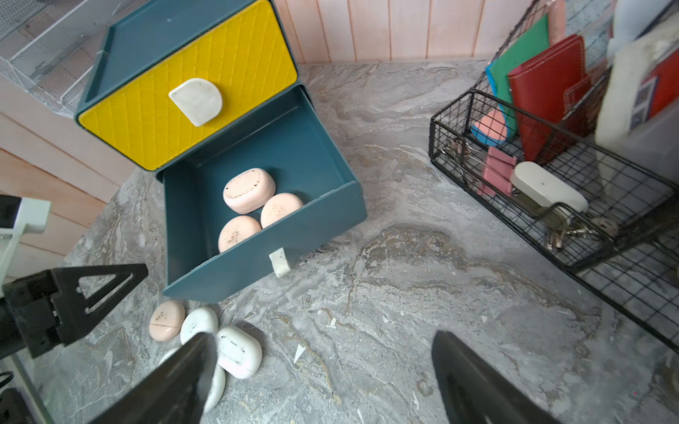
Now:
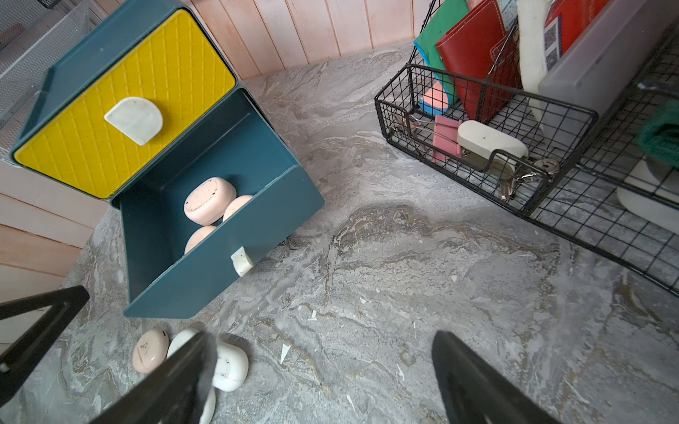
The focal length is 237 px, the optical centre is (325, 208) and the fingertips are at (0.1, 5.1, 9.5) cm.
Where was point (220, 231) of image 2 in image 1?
[267, 232]
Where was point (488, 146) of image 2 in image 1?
[547, 194]
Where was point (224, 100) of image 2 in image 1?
[282, 94]
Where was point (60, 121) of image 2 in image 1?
[126, 91]
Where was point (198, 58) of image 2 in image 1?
[268, 49]
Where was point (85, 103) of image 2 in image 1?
[153, 77]
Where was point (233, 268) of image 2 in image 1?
[271, 268]
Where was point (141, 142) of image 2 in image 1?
[197, 124]
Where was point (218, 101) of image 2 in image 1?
[276, 94]
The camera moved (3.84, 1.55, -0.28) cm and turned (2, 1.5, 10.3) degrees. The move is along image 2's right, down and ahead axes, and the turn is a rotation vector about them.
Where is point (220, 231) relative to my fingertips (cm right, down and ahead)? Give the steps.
Same point in image 1: (267, 232)
Lens distortion: small
With the camera's turn undone = (267, 232) rotated by (-2, -1.5, -10.3) degrees = (266, 251)
Disparity in x = 266 - 220 = 46 px
Pixels from centre = 266 - 325 = -59 px
Depth = (focal length * move right - pixels from centre * move ahead) / disparity = (237 * 3.84 - (-59) * (-0.28)) / 46 = (910.08 - 16.52) / 46 = 893.56 / 46 = 19.4 cm
Right of the camera: about -8.6 cm
Down from the camera: about 1.7 cm
From the fingertips = (right, down, depth) - fingertips = (-8.6, 1.7, 19.4) - (0.1, 5.1, 9.5) = (-8.7, -3.4, 9.9) cm
Between the fingers? no
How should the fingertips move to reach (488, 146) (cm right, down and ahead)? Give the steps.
Same point in image 1: (547, 194)
Lens distortion: small
With the camera's turn undone = (547, 194) rotated by (-2, -1.5, -10.3) degrees = (530, 165)
Disparity in x = 530 - 488 = 42 px
Pixels from centre = 530 - 325 = 205 px
Depth = (focal length * move right - pixels from centre * move ahead) / disparity = (237 * 3.84 - 205 * (-0.28)) / 42 = (910.08 - (-57.4)) / 42 = 967.48 / 42 = 23.0 cm
Right of the camera: about 15.9 cm
Down from the camera: about -5.7 cm
From the fingertips = (right, down, depth) - fingertips = (15.9, -5.7, 23.0) - (0.1, 5.1, 9.5) = (15.8, -10.8, 13.5) cm
Between the fingers? no
